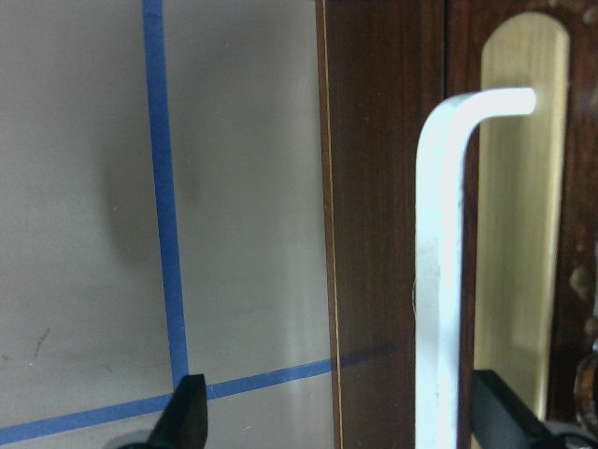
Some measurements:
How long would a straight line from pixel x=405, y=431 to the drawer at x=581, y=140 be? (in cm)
17.2 cm

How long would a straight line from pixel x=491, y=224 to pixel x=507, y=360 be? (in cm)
4.5 cm

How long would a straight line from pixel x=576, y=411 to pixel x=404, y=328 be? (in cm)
9.1 cm

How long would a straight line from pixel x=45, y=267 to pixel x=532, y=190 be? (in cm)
22.8 cm

